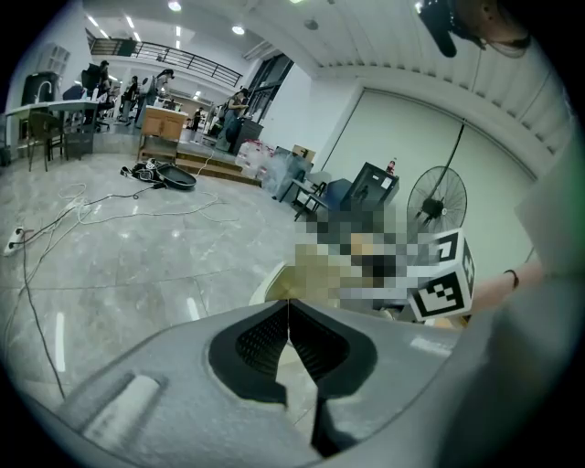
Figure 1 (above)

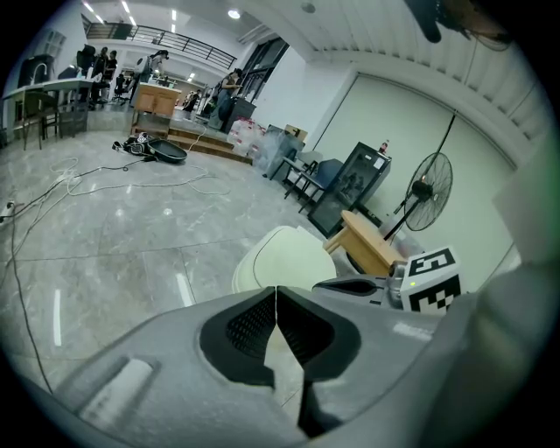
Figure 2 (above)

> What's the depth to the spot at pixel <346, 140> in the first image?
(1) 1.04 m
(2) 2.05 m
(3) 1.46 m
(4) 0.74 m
2
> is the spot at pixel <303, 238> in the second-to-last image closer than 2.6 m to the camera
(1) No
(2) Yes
2
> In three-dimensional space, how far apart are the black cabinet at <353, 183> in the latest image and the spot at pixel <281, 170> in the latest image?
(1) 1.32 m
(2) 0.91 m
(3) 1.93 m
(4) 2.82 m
1
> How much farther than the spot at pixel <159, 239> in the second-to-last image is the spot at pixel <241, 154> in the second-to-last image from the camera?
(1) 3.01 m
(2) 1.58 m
2
